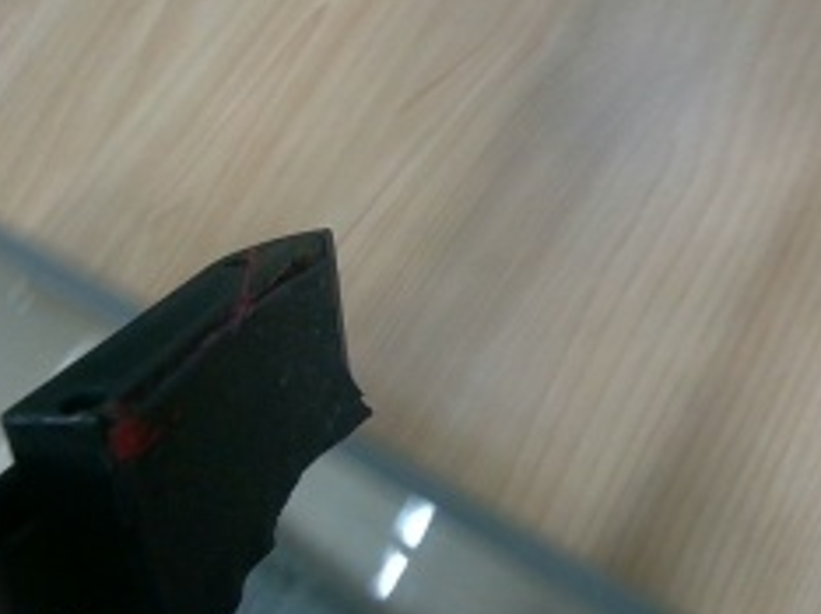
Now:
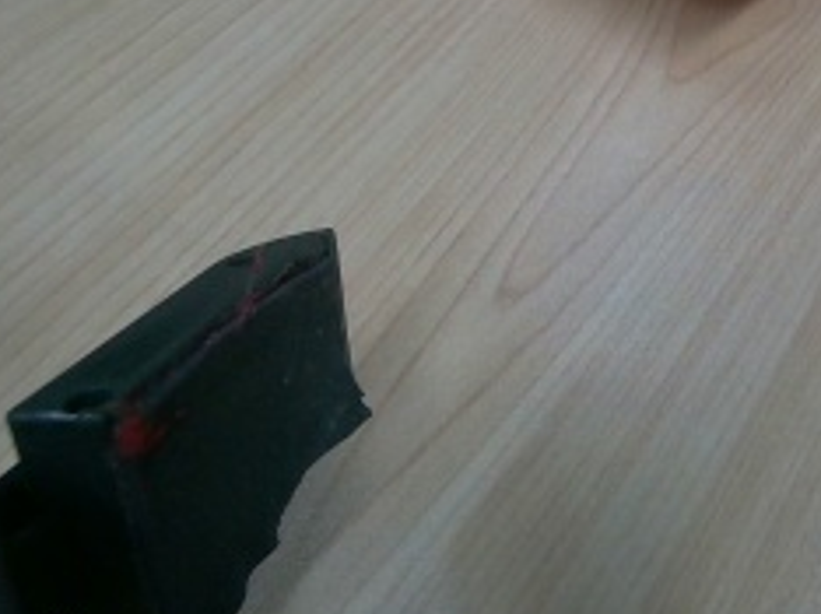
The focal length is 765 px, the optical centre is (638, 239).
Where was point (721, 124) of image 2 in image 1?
out of view
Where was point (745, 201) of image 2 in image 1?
out of view
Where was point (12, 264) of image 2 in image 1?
[642, 432]
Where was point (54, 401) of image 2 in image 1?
on the gripper
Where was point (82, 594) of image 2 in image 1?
on the gripper
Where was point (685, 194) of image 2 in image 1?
out of view
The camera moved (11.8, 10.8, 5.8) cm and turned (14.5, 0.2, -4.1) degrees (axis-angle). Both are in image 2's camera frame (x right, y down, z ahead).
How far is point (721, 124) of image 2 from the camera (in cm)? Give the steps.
Same point in image 1: out of view, so can't triangulate
Depth ~ 15.2 cm
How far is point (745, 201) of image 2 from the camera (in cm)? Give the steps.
Same point in image 1: out of view, so can't triangulate
Depth ~ 14.1 cm
